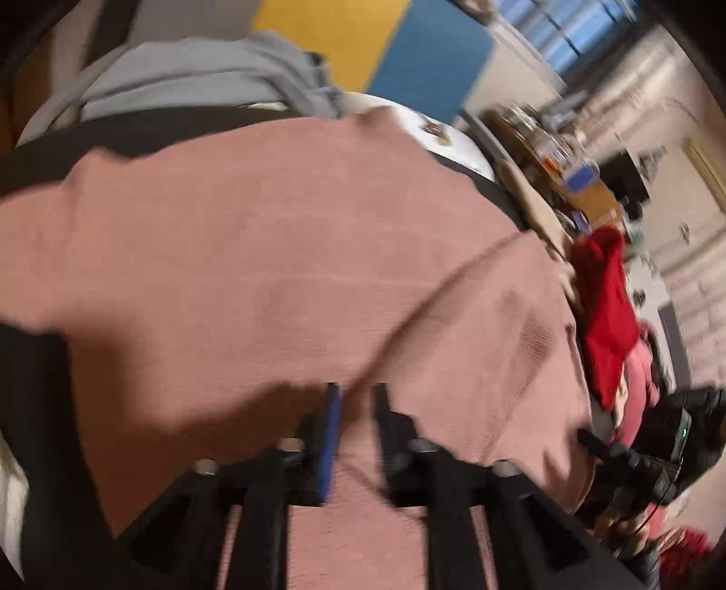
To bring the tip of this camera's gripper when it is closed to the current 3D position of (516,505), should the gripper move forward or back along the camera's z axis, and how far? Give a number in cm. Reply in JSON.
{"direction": "back", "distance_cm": 8.1}

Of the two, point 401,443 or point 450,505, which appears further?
point 401,443

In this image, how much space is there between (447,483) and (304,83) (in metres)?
0.812

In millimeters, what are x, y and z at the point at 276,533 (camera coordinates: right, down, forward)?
(-17, 46, 45)

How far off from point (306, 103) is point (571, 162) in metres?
1.587

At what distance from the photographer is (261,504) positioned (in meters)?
0.052

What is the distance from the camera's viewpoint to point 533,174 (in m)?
1.068

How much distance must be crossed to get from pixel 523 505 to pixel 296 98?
29.54 inches

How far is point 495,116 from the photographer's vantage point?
1.029 m

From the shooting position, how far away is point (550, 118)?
1.013m

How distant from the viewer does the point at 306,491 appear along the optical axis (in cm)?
6.1

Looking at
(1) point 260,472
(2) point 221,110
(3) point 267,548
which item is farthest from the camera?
(2) point 221,110

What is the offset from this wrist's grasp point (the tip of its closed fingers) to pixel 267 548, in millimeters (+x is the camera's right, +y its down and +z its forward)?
(-18, 12, -91)

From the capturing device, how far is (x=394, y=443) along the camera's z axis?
0.264ft

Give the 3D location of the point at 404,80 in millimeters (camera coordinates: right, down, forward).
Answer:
(155, -761, 657)

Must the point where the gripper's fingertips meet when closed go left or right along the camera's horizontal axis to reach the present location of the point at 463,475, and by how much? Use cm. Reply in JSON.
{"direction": "right", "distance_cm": 2.9}

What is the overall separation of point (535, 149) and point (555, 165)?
0.147 metres

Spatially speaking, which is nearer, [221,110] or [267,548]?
[267,548]

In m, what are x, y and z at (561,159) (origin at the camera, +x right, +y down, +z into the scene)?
(1.202, -0.922, 1.117)

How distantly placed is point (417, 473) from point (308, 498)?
32 millimetres

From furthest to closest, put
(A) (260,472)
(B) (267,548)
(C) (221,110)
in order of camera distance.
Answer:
(C) (221,110) → (A) (260,472) → (B) (267,548)

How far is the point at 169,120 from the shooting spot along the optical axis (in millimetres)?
209

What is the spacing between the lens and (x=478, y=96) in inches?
37.63

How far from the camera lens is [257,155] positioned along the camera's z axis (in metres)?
0.222

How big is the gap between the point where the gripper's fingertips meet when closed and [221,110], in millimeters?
367

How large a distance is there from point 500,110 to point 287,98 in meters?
1.207
